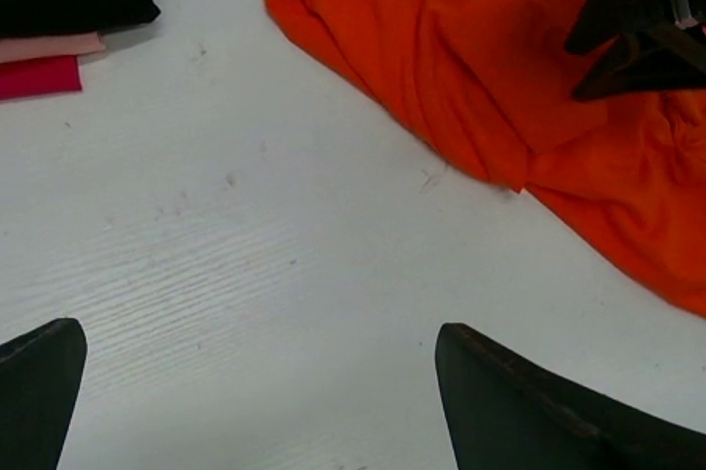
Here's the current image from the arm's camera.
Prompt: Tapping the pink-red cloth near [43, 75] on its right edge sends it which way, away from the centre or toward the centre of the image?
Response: away from the centre

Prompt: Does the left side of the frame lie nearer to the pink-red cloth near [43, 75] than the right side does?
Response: yes

